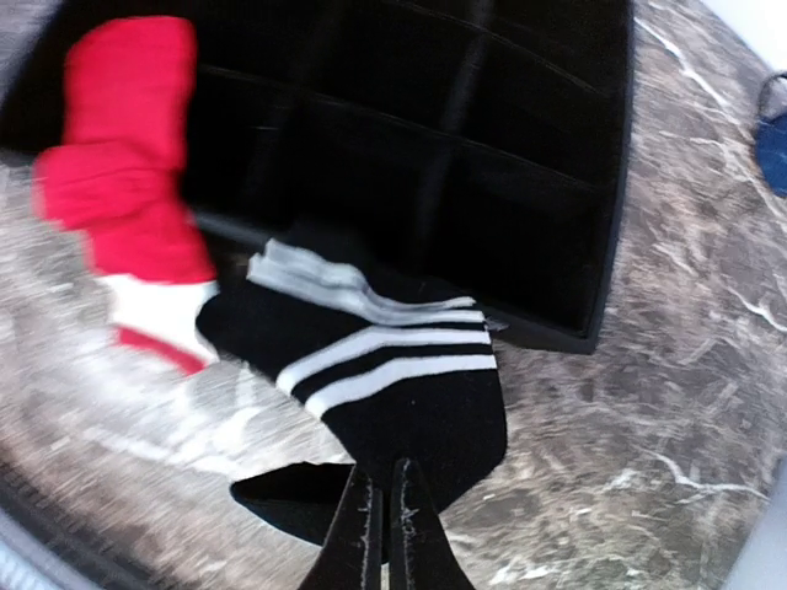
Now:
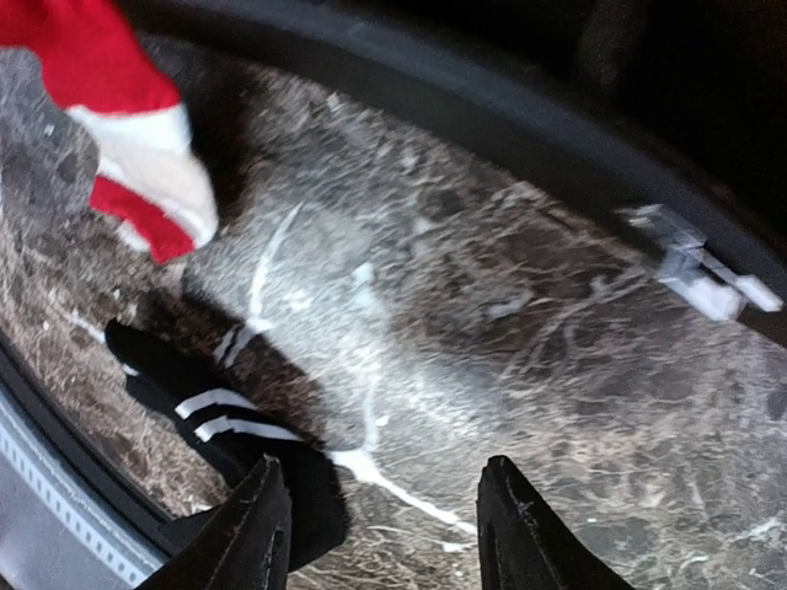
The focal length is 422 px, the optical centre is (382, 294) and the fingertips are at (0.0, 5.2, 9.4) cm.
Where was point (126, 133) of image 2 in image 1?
[159, 296]
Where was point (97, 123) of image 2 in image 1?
[139, 286]
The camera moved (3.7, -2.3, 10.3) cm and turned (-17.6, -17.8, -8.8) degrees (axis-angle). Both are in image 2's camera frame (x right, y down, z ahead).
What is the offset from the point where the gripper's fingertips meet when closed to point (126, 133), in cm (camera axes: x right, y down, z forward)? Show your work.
Match in image 1: (159, 296)
Lens distortion: too large to triangulate
Depth by eye ≈ 11.1 cm
Right of the camera ≈ -8.2 cm
Down from the camera ≈ -5.1 cm
From the fingertips = (right, down, depth) − fingertips = (-8.2, -5.1, 11.1) − (0.0, 5.2, 9.4) = (-8.2, -10.3, 1.7) cm
Between the fingers? no
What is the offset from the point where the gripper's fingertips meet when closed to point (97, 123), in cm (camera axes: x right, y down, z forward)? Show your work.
Match in image 1: (139, 286)
Lens distortion: too large to triangulate
Depth by eye ≈ 11.4 cm
Right of the camera ≈ -9.8 cm
Down from the camera ≈ -5.9 cm
From the fingertips = (right, down, depth) − fingertips = (-9.8, -5.9, 11.4) − (0.0, 5.2, 9.4) = (-9.8, -11.1, 2.0) cm
Between the fingers? no
